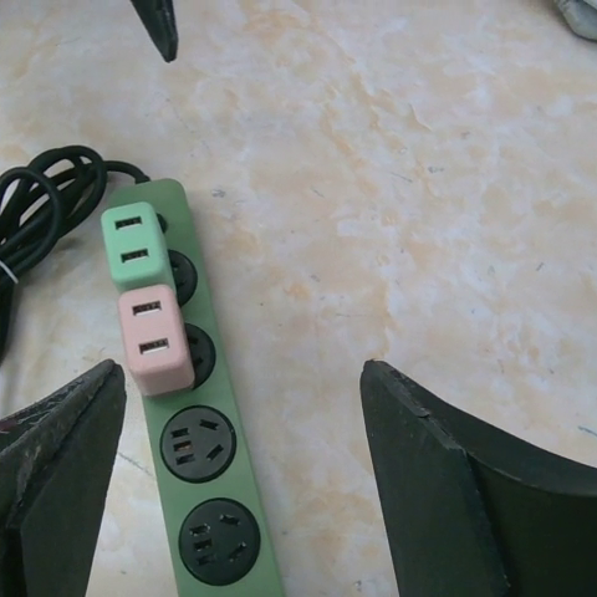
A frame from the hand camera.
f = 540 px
[request] Please estimate the fingertips' distance from the plug at (159,363). (in centimeters) Round it. Just the number.
[reply] 8
